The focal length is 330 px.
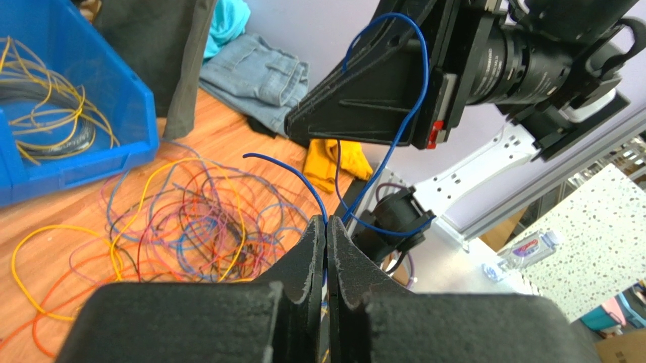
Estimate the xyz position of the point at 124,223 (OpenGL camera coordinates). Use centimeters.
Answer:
(-24.4, -4.6, -39.1)

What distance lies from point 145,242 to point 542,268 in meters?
2.53

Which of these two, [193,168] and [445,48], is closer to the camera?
[445,48]

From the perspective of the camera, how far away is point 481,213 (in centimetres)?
81.2

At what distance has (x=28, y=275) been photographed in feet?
1.02

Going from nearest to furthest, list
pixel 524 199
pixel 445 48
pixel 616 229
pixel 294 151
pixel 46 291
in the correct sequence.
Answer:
pixel 445 48 < pixel 46 291 < pixel 294 151 < pixel 524 199 < pixel 616 229

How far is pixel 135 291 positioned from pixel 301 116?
6.76 inches

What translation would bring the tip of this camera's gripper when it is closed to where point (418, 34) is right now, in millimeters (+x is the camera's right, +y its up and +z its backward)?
(51, 102, -30)

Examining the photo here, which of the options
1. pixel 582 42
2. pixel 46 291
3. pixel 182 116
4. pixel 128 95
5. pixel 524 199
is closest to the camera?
pixel 582 42

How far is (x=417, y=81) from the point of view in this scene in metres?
0.20

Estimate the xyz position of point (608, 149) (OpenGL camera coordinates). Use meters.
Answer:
(0.541, 0.067, -0.624)

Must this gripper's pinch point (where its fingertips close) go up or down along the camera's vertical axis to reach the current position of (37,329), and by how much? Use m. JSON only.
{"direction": "down", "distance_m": 0.110}

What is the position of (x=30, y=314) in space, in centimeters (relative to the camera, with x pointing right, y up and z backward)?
(-26.9, -11.8, -29.3)

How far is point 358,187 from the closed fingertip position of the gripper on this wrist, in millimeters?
587

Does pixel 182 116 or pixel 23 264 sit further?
pixel 182 116

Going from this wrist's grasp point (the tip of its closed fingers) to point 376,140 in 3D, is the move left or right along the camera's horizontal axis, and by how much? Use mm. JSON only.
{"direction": "right", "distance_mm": 33}

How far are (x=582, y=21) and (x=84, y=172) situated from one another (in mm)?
462

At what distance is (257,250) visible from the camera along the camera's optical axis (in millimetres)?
469

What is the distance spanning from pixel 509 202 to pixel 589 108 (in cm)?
37.2

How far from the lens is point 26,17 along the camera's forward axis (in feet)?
1.33

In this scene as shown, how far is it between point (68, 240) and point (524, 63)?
45.3 centimetres

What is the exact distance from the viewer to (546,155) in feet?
1.57

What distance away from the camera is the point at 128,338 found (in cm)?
3.0

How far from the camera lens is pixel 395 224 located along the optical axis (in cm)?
50.3

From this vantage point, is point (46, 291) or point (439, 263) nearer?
point (46, 291)

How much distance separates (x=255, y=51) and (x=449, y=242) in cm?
63.8

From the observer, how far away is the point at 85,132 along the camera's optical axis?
41.7cm
